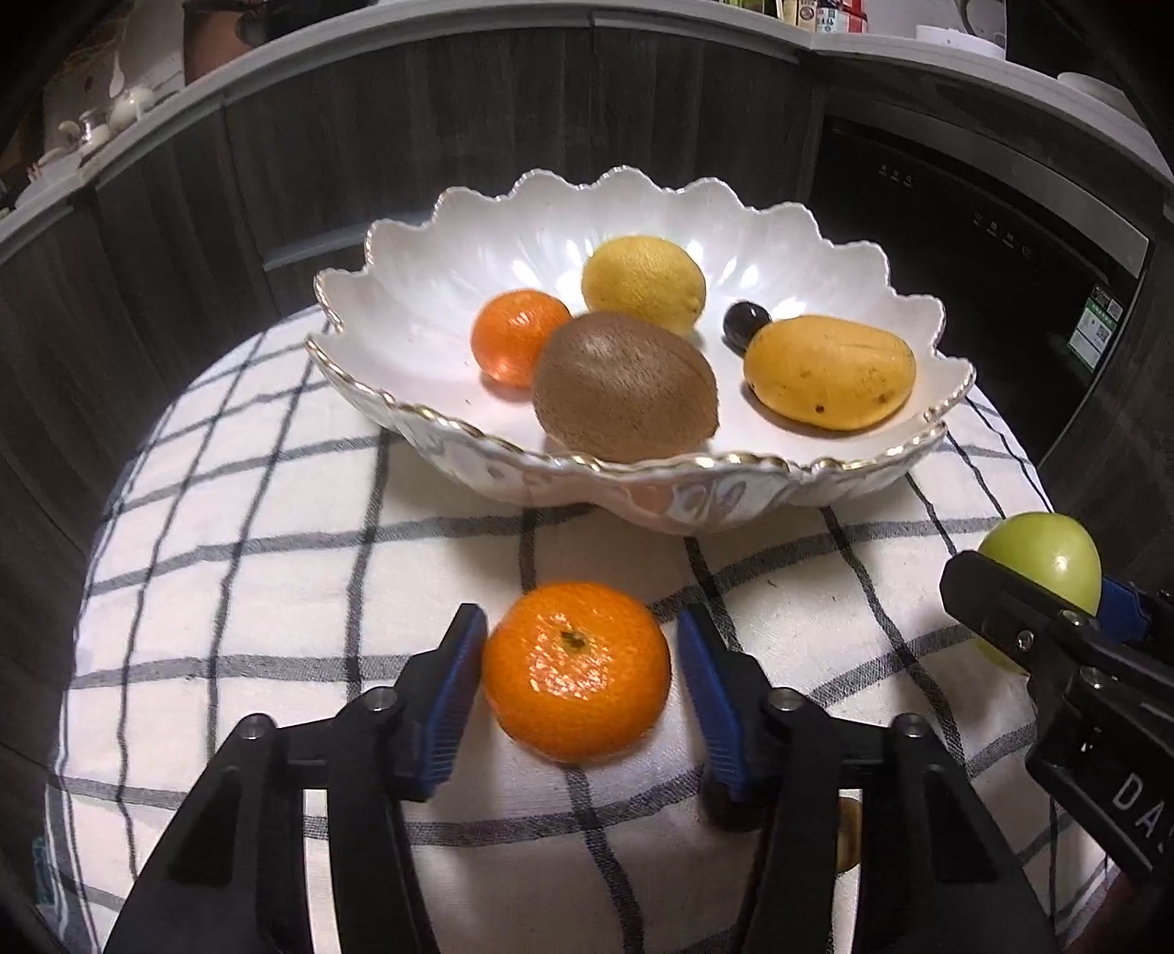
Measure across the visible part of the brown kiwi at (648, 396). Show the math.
Real size ≈ 6.2 cm
Endpoints: (537, 364), (717, 416)
Size in the image = sqrt((717 - 537)^2 + (416 - 364)^2) = 187 px
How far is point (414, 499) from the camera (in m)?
0.168
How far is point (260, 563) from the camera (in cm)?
14.5
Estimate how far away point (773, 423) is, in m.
0.183
